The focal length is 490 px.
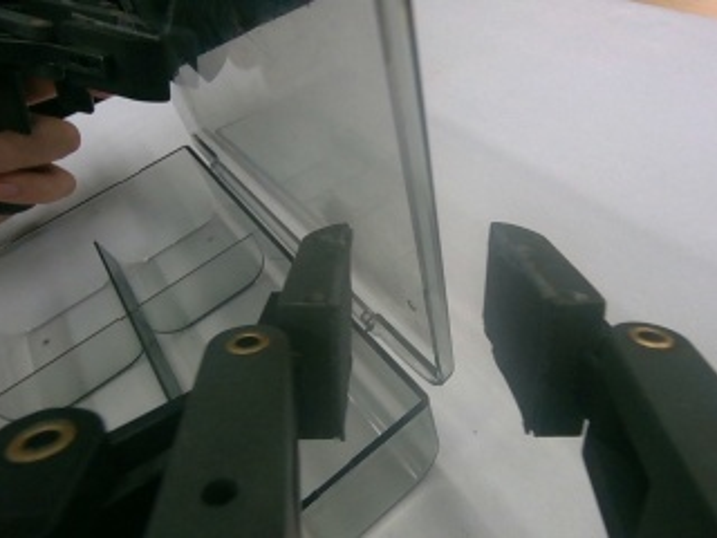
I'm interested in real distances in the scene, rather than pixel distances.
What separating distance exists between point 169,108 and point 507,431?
33.4cm

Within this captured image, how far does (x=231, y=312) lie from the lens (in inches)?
8.63

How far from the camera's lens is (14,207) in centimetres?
25.9

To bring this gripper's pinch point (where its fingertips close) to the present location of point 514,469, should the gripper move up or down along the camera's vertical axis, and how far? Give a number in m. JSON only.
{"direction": "down", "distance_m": 0.056}

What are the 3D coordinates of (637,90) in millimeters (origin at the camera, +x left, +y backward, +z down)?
(-154, -258, -98)

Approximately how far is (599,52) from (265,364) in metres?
0.31

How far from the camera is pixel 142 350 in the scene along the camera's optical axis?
0.21 metres

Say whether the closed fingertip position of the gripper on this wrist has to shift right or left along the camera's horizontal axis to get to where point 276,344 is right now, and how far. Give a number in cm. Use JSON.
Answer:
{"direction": "left", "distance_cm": 2.7}

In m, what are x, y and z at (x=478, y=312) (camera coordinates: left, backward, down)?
(-0.048, -0.191, 0.017)

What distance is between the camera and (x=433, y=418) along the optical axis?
156 mm

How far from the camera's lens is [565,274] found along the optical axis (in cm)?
7.8

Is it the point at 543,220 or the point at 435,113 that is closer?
the point at 543,220

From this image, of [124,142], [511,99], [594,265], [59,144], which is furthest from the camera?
[124,142]

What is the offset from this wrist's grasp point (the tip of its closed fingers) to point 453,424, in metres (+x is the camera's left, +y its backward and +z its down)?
(-0.018, -0.052, 0.046)

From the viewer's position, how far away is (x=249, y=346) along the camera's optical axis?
0.07 meters

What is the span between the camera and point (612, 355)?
67 millimetres

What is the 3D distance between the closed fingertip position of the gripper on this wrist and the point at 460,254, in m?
0.11

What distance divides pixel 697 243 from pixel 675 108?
9.5cm

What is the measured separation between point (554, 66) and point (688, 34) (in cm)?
8.1

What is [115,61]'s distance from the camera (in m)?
0.19

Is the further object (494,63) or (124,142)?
(124,142)

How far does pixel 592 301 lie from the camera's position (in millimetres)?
71

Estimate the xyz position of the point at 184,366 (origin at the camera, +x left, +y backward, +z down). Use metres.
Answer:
(0.072, -0.206, 0.040)

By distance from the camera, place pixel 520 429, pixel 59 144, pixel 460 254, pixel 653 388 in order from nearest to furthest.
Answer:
pixel 653 388 → pixel 520 429 → pixel 460 254 → pixel 59 144

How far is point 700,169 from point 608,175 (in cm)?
3.9

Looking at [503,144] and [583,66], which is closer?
[503,144]

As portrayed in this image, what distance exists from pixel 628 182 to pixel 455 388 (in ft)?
0.43
